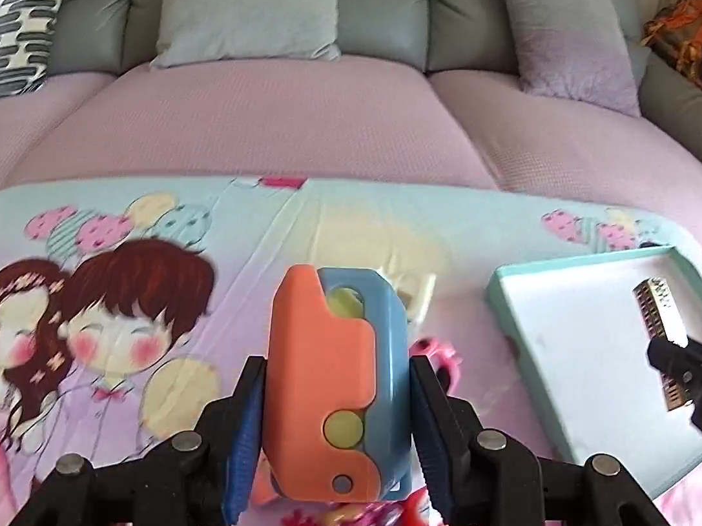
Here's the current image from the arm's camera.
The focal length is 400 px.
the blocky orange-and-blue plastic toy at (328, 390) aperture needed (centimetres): 3.8
